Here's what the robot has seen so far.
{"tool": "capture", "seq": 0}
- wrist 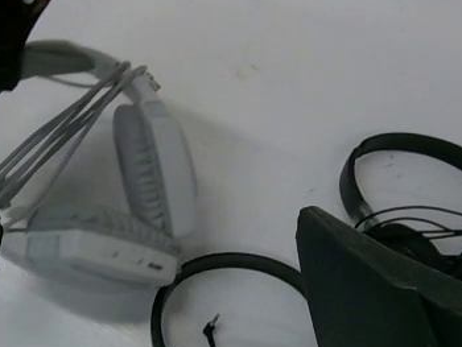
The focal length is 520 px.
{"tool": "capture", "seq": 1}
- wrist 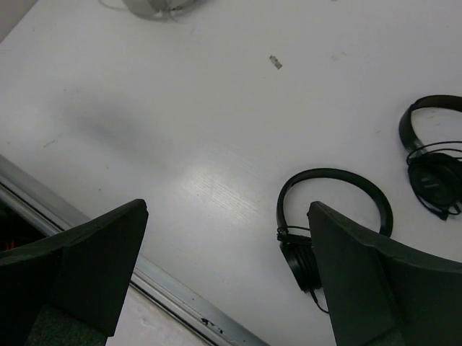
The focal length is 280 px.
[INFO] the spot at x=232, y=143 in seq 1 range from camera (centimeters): 45.7
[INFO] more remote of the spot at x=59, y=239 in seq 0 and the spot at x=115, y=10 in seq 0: spot at x=115, y=10 in seq 0
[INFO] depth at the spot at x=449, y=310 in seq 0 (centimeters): 8.0
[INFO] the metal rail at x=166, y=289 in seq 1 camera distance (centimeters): 40.7
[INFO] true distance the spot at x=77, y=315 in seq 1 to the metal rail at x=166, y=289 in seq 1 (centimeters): 34.8
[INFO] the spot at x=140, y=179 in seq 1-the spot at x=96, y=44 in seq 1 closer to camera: spot at x=140, y=179 in seq 1
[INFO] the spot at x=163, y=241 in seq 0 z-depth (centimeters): 38.6
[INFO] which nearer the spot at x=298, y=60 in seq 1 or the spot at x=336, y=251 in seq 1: spot at x=336, y=251 in seq 1
